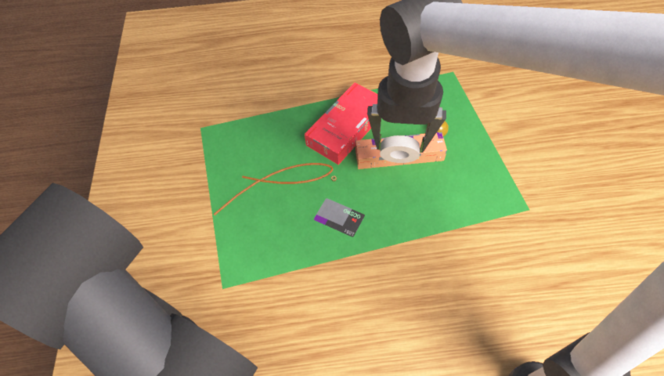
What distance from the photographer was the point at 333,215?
2.955 ft

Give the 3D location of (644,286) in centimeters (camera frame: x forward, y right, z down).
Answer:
(39.3, 26.4, 8.3)

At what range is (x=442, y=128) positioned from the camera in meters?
0.958

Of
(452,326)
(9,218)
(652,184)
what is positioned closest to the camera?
(452,326)

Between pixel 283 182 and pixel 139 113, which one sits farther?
pixel 139 113

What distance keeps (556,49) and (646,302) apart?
0.739 ft

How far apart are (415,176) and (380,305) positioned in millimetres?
278

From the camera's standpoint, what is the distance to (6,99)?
199.3 centimetres

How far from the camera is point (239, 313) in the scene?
0.809 metres

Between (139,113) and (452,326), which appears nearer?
(452,326)

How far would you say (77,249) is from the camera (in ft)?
0.998

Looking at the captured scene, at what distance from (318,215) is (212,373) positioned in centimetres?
59.2

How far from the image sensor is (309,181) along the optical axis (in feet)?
3.090

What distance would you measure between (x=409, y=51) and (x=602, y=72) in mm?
204

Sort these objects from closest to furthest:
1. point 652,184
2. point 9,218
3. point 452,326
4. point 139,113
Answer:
point 452,326 < point 652,184 < point 139,113 < point 9,218

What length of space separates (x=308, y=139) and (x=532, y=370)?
0.580 metres

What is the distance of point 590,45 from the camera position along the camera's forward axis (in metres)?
0.315

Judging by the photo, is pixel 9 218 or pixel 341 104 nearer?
pixel 341 104

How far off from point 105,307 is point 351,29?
101.4 cm

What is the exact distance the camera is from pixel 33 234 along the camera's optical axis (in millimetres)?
299

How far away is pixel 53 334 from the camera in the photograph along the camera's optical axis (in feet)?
0.982

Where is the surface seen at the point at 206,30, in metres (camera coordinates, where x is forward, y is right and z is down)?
(1.200, -0.325, -0.408)

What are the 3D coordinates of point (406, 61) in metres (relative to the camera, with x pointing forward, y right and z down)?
(0.496, 0.080, -0.135)
